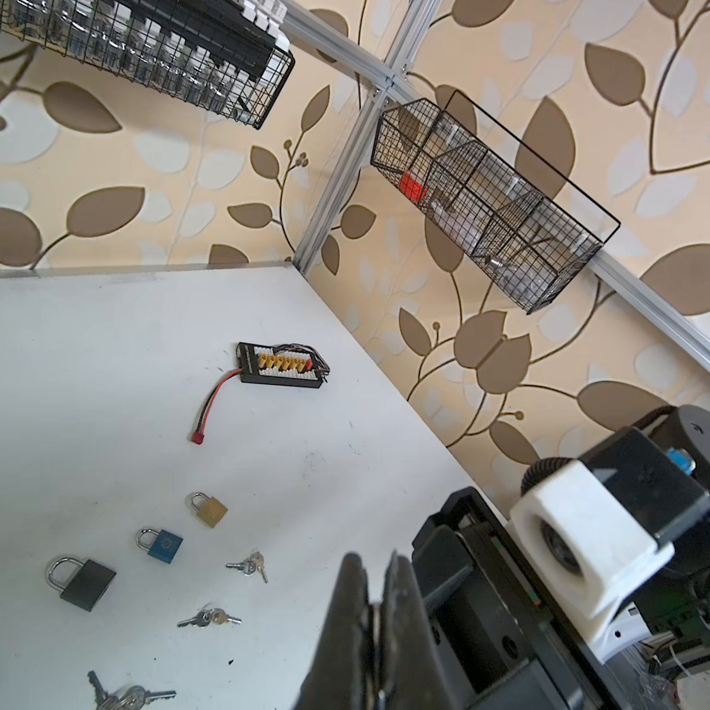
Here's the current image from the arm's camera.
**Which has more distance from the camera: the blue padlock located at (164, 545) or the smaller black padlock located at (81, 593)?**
the blue padlock

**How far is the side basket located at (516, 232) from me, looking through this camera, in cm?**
about 61.3 cm

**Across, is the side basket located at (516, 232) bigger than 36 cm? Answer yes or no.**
no

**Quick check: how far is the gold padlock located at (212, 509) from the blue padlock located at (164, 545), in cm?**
about 6.0 cm

